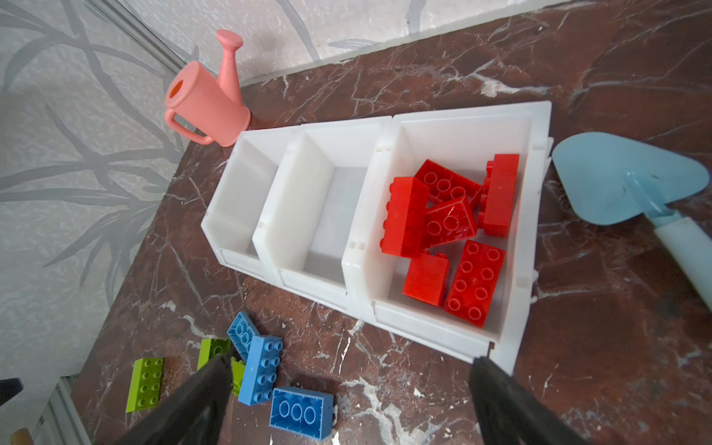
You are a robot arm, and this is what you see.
Reading the image from its top edge downward, does the blue studded plastic brick at (302, 408) come after the blue lego at (241, 331)?

yes

In image coordinates where x increases rightward, what sign, positive or negative, does the horizontal displacement from the red lego at (475, 279) to the blue studded plastic brick at (302, 408) have?

negative

Once the photo is flipped left to right, which side of the frame holds the blue lego at (241, 331), left or right?

right

If the camera had to face the blue lego at (241, 331) squarely, which way would it rotate, right or left?

left

